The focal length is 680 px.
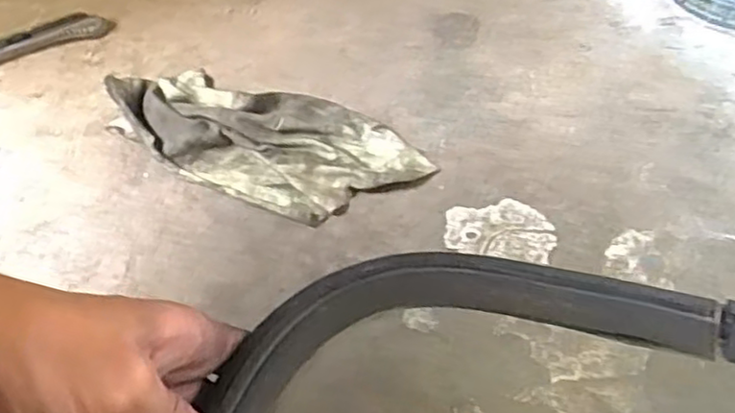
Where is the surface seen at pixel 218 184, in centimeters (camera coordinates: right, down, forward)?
(-12.0, -1.7, 55.2)

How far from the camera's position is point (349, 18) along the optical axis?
2.293ft

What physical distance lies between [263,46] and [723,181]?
1.400 feet

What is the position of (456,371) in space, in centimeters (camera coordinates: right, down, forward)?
(5.8, 10.7, 44.5)

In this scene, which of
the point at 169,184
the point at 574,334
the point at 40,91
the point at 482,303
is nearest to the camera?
the point at 482,303

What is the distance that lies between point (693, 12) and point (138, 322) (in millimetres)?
601

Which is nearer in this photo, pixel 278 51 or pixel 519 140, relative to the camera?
pixel 519 140

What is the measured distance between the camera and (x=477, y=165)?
1.830 feet

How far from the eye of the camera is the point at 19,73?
66.8cm

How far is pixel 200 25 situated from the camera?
0.689 meters

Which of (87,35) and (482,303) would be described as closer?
(482,303)

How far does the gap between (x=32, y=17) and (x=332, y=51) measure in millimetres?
330

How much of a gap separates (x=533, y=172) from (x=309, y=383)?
0.247 metres

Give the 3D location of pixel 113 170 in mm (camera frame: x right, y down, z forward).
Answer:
(-214, -30, 577)

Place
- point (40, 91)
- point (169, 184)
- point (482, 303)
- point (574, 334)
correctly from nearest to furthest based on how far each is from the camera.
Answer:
point (482, 303) < point (574, 334) < point (169, 184) < point (40, 91)

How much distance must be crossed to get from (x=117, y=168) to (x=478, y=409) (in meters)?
0.355

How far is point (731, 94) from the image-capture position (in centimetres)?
58.3

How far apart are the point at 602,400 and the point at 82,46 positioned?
1.889 feet

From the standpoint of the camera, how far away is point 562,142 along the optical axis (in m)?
0.566

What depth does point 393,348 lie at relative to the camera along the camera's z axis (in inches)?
17.83

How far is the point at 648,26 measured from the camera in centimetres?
64.4

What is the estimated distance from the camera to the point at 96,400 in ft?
0.656

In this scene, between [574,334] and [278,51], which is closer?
[574,334]
